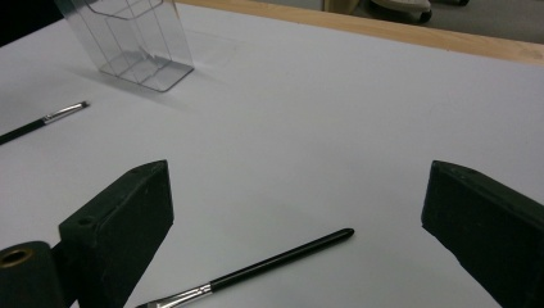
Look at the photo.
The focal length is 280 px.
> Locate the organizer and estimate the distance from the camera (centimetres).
(x=127, y=39), 28.0 centimeters
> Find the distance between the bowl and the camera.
I can't spot any bowl.
